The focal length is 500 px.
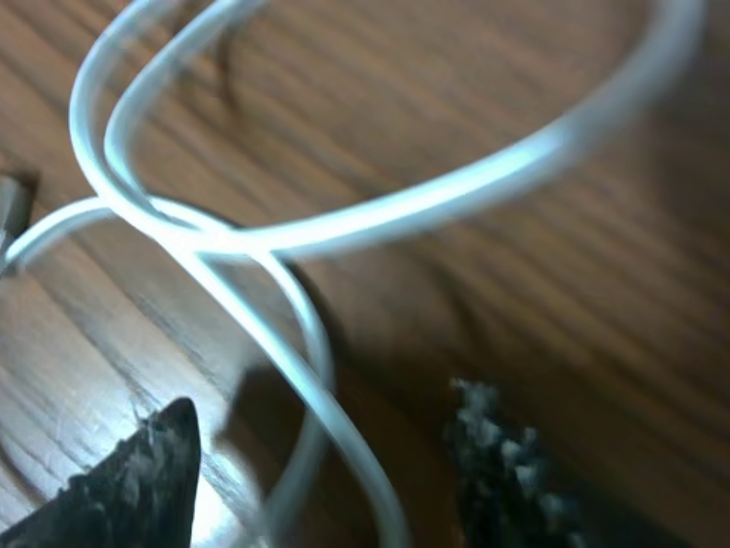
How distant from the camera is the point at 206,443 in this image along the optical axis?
106 millimetres

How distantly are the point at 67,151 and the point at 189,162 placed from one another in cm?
3.3

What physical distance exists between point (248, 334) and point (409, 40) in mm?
75

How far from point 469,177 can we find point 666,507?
0.244 feet

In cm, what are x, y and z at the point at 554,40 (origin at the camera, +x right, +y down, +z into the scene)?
(4.0, -5.0, 11.0)

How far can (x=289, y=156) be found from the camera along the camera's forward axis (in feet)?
0.366

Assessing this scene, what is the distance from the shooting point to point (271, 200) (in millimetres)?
111

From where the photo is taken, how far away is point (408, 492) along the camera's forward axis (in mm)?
103

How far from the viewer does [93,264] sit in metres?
0.112

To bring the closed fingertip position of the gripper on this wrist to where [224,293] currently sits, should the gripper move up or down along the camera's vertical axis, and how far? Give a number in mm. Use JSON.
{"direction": "up", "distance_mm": 30}

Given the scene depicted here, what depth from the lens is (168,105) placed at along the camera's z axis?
0.115m

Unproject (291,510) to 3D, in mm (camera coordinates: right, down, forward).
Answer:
(-9, 29, 61)

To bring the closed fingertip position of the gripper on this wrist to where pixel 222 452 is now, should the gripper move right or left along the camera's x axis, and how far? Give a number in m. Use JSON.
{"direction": "left", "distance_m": 0.021}

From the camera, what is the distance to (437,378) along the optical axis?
0.343 ft

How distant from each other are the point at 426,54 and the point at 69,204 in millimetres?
92

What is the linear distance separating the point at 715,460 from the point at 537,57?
8.7cm

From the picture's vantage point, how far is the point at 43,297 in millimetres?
113

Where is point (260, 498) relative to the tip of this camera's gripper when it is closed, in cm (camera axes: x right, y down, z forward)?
(-1.2, 1.4, 1.0)

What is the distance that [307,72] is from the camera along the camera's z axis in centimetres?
11.3

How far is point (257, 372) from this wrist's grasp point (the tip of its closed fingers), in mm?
23

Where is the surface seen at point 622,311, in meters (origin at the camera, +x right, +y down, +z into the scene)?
(0.051, 0.007, 0.103)

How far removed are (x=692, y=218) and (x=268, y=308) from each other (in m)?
0.088
